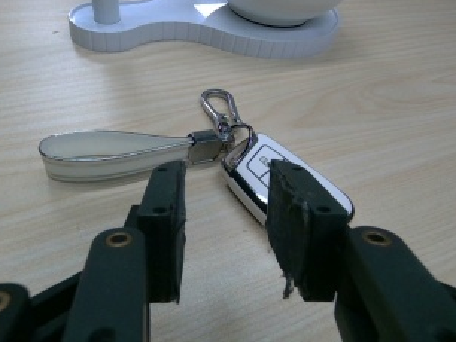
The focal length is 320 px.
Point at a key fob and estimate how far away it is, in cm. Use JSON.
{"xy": [246, 165], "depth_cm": 15.9}
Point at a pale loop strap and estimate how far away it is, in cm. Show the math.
Location: (88, 156)
Edges: (42, 156), (188, 156)
Size in the image = 188 - 42 = 146 px
True size ≈ 6.9 cm
Distance from the camera = focal length · true size / size in the image = 320 · 6.9 / 146 = 15.1 cm
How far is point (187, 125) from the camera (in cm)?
19.6
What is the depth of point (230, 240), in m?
0.147
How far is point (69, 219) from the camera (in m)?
0.144
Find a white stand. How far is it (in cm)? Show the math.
Location: (187, 14)
Edges: (69, 15), (338, 25)
Size in the image = √((338 - 69)² + (25 - 15)²) = 269 px
True size ≈ 22.7 cm
Distance from the camera = focal length · true size / size in the image = 320 · 22.7 / 269 = 27.0 cm
